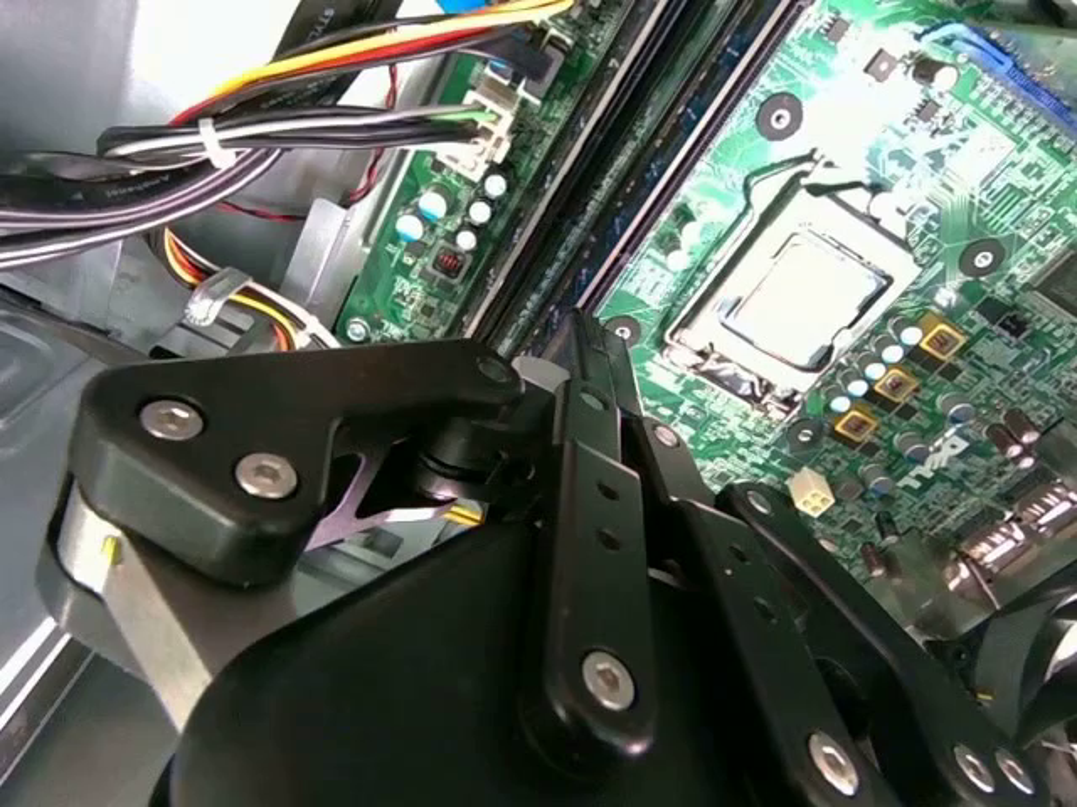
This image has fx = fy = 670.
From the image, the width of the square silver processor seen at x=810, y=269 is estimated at 50 mm.
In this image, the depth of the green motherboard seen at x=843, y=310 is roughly 198 mm.
